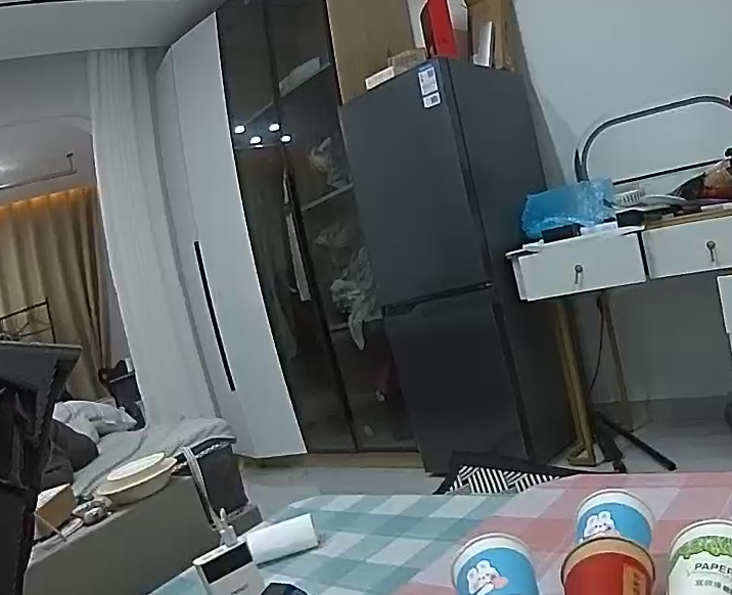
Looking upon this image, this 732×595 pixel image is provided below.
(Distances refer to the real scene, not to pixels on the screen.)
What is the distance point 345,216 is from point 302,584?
1.912 metres

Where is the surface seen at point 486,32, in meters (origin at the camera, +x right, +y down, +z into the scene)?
(0.415, -1.111, 2.427)

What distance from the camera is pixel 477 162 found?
82.04 inches

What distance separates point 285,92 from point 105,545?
7.124 ft

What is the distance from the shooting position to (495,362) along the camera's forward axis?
206.7 cm

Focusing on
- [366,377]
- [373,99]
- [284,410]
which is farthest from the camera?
[284,410]

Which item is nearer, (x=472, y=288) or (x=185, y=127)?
(x=472, y=288)

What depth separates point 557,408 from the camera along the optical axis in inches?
84.39

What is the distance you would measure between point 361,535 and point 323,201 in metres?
1.883

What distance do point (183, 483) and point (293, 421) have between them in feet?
6.003

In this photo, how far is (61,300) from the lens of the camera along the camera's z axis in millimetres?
4671

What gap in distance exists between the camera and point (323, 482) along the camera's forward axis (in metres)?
2.678

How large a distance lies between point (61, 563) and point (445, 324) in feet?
4.955

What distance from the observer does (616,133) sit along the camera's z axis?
2092mm

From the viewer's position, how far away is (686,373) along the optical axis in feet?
6.788

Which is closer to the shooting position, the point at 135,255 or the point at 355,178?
the point at 355,178

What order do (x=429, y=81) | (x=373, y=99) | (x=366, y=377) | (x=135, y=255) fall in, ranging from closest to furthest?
1. (x=429, y=81)
2. (x=373, y=99)
3. (x=366, y=377)
4. (x=135, y=255)

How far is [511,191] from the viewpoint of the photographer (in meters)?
2.172

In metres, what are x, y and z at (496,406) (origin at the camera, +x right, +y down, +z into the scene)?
(0.445, 0.372, 2.094)

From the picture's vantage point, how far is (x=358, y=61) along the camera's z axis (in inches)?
100.85

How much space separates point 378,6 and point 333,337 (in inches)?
59.29

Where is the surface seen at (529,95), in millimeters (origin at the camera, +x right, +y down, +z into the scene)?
(592, -817, 2362)

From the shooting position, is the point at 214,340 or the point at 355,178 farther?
the point at 214,340
